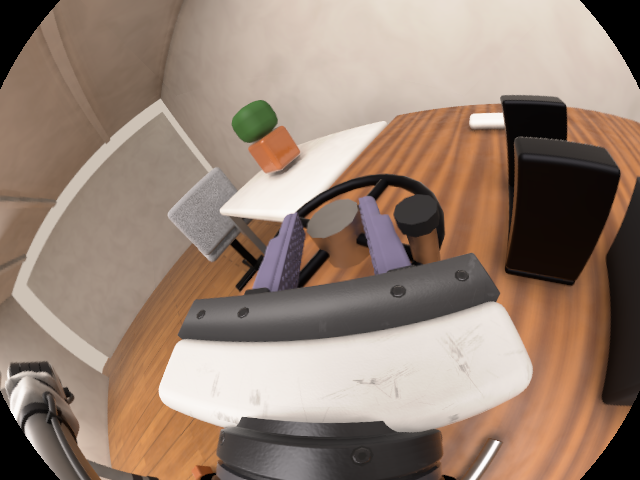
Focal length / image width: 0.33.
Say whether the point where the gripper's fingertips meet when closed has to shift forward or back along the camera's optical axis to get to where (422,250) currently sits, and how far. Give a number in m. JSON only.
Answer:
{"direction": "back", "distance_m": 0.052}

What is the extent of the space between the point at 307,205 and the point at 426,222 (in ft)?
0.518

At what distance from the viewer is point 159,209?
3469mm

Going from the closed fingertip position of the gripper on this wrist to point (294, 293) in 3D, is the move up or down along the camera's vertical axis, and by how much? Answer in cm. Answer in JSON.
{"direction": "down", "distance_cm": 3.4}

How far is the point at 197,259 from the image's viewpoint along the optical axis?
10.225 ft

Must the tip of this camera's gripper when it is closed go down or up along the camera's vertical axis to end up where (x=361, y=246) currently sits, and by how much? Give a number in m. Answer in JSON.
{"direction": "down", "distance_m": 0.021}

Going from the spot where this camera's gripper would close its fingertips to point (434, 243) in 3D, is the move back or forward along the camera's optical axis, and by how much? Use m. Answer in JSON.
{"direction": "back", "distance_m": 0.054}

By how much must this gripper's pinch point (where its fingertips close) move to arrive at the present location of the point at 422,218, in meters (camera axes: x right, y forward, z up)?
(0.037, -0.067, -0.007)

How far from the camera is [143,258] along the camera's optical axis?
3325mm

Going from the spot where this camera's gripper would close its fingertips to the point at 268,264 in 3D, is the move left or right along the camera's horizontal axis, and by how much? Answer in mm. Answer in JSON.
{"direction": "left", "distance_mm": 34}

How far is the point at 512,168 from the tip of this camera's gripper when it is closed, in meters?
0.297

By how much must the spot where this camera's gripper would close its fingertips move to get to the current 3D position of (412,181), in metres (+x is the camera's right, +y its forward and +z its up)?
(0.069, 0.010, 0.032)

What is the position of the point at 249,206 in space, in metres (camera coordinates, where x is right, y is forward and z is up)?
(-0.291, 0.840, 0.138)

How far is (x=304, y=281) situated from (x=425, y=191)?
0.113 m

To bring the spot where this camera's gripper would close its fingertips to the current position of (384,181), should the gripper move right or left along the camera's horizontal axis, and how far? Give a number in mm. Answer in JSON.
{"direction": "right", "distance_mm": 52}

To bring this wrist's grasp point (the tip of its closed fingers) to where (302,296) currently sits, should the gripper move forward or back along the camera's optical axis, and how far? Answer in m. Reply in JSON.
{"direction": "back", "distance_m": 0.085}

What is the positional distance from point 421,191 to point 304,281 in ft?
0.366

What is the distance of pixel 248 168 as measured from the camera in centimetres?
263.8

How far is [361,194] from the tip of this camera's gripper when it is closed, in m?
0.321

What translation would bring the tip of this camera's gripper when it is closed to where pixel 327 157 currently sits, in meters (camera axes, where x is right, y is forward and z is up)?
(0.021, 0.631, 0.302)
